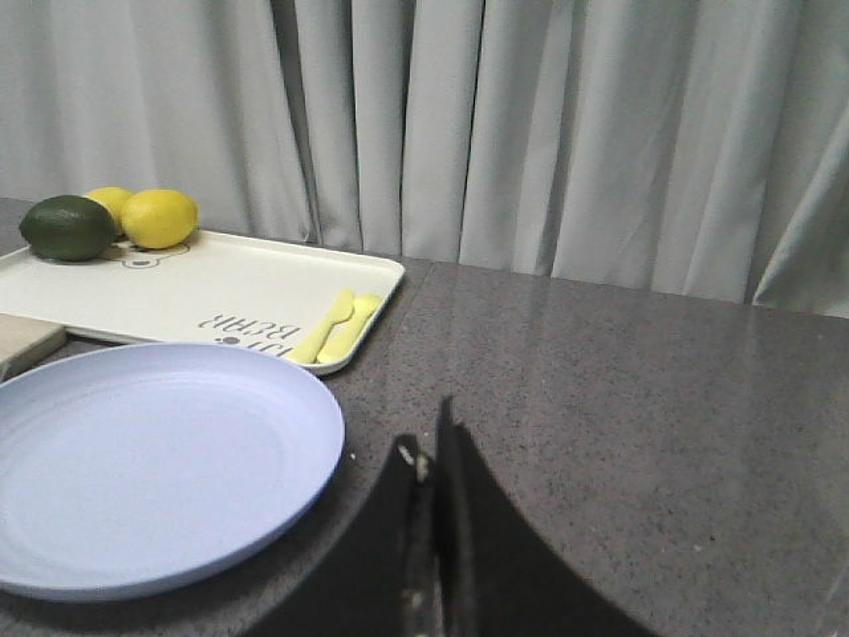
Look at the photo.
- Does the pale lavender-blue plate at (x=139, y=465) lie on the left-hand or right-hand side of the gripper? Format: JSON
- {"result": "left"}
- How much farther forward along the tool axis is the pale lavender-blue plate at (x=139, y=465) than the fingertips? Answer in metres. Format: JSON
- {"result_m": 0.240}
